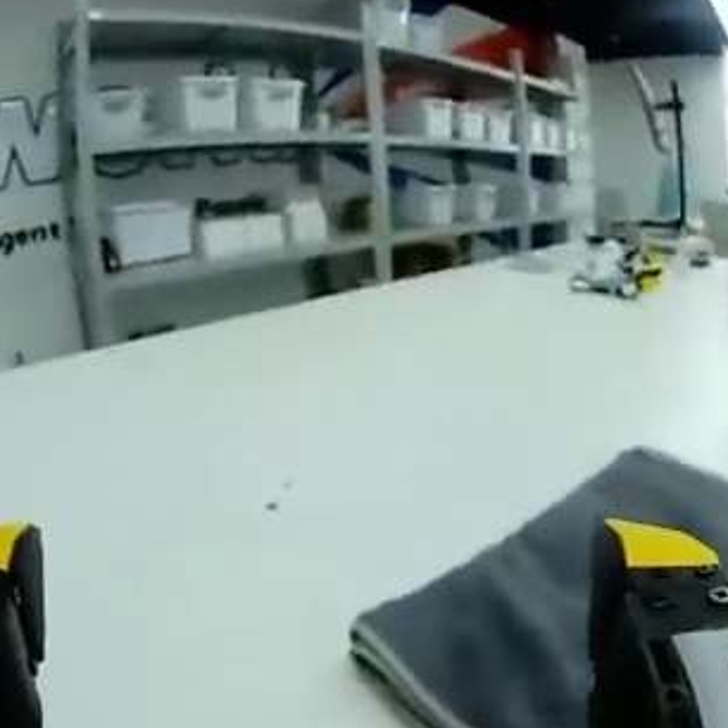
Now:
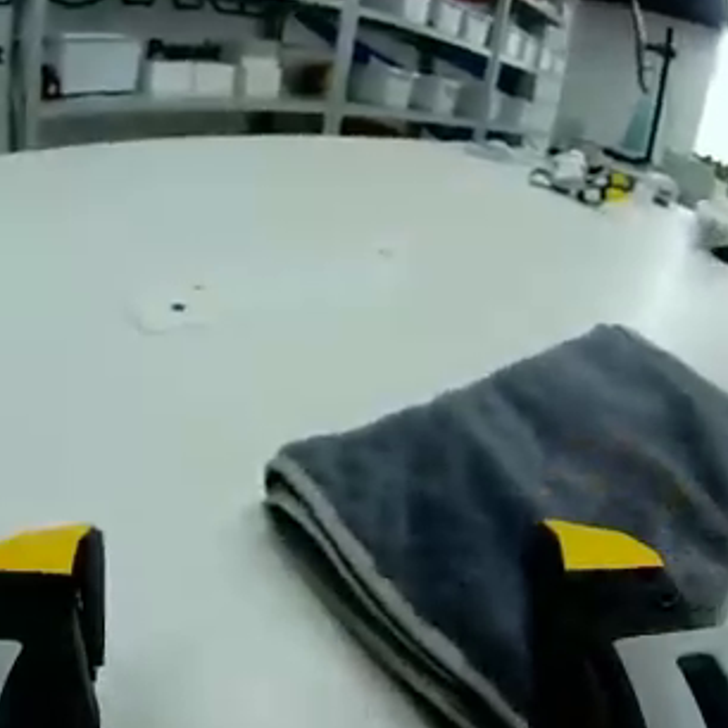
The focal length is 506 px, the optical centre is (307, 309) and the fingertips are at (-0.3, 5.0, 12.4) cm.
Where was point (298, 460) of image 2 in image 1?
[370, 622]
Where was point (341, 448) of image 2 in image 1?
[403, 608]
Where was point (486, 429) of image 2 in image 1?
[508, 577]
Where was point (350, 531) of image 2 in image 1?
[411, 666]
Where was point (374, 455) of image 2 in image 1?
[429, 610]
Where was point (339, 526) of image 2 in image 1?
[402, 665]
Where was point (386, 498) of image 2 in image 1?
[436, 641]
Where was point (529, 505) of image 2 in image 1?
[540, 634]
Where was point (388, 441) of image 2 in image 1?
[440, 597]
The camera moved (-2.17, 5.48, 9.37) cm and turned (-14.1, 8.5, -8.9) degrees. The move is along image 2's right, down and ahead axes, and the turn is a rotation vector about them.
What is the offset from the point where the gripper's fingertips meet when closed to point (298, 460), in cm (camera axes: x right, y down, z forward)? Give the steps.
Match in image 1: (370, 622)
Lens distortion: too large to triangulate
Depth by eye: about 19.3 cm
Right of the camera: about -0.4 cm
Down from the camera: about 5.9 cm
From the fingertips = (right, down, depth) - fingertips = (-0.4, 5.9, 19.3) - (-0.3, 5.0, 12.4) = (-0.1, 0.9, 6.9) cm
Between the fingers? no
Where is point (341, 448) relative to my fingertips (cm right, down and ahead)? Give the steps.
Match in image 1: (403, 608)
Lens distortion: too large to triangulate
Depth by eye: about 20.3 cm
Right of the camera = (x - centre x) * depth / focal length = (341 - 307) * 20.3 / 506 = 1.4 cm
Down from the camera = (y - centre y) * depth / focal length = (448 - 309) * 20.3 / 506 = 5.6 cm
From the fingertips = (right, down, depth) - fingertips = (1.4, 5.6, 20.3) - (-0.3, 5.0, 12.4) = (1.7, 0.6, 7.9) cm
Between the fingers? no
